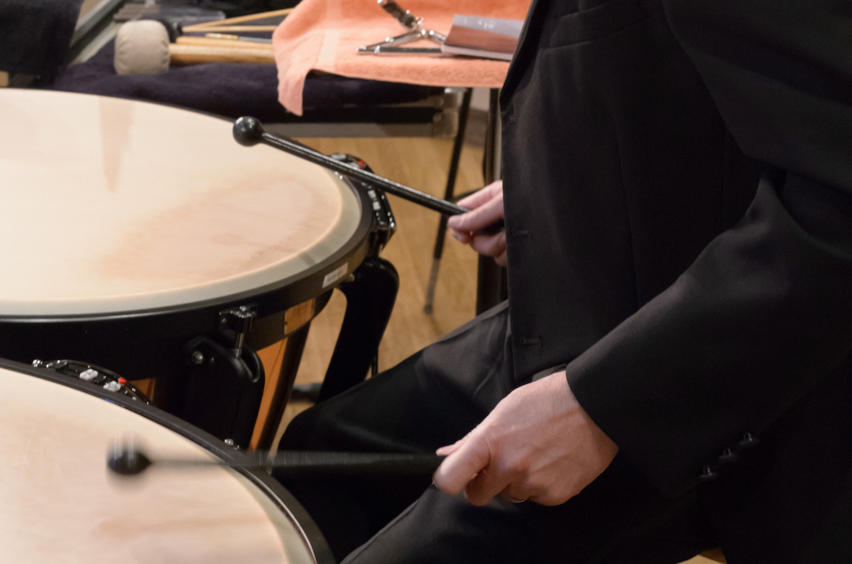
1. Give the depth of the drumstick at [288, 462] relative to the camera.
Options: 452 millimetres | 1982 millimetres | 216 millimetres | 946 millimetres
946 millimetres
